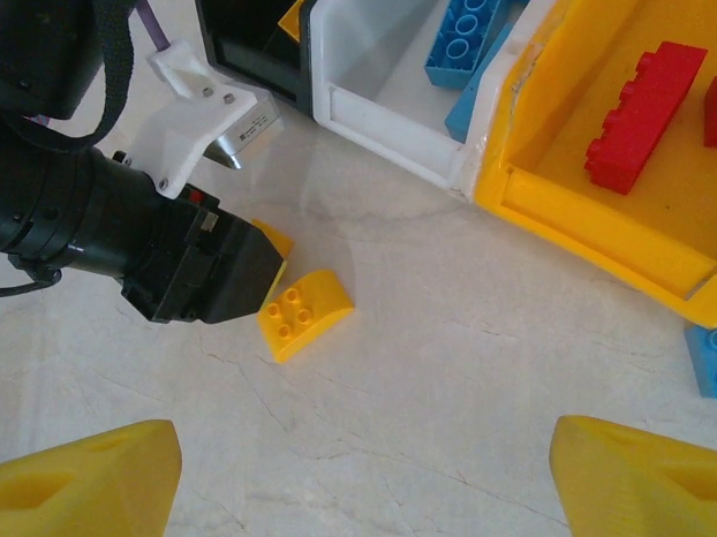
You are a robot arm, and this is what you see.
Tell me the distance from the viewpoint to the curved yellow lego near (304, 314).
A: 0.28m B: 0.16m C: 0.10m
A: 0.28m
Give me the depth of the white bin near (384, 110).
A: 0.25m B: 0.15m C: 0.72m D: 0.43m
A: 0.25m
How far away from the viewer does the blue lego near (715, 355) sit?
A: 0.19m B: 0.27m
A: 0.19m
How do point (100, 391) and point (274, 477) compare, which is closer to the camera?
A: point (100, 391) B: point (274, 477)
B: point (274, 477)
